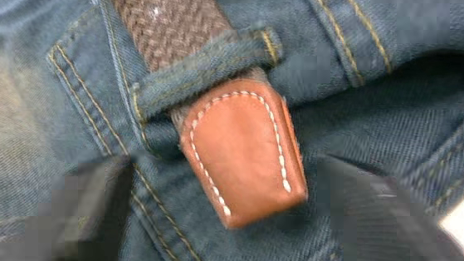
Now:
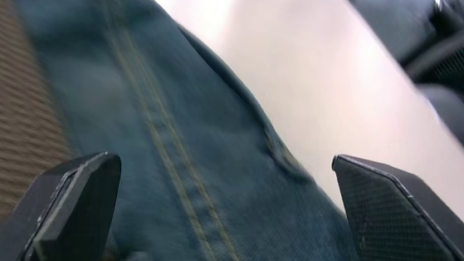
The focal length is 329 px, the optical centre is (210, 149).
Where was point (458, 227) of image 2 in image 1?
on the gripper
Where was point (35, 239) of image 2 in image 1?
on the gripper
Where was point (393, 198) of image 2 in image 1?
on the gripper
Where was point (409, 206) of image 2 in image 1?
on the gripper
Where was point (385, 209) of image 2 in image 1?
on the gripper
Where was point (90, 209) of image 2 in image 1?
on the gripper
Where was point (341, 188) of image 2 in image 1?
on the gripper
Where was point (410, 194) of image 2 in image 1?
on the gripper
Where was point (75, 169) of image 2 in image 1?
on the gripper
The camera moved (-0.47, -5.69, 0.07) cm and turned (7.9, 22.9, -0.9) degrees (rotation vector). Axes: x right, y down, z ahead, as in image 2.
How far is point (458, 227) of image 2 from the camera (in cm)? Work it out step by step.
Same point in image 1: it moves with the camera, so can't triangulate
Depth: about 6.1 cm
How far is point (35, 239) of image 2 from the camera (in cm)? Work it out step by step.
Same point in image 1: it moves with the camera, so can't triangulate
Depth: about 5.6 cm
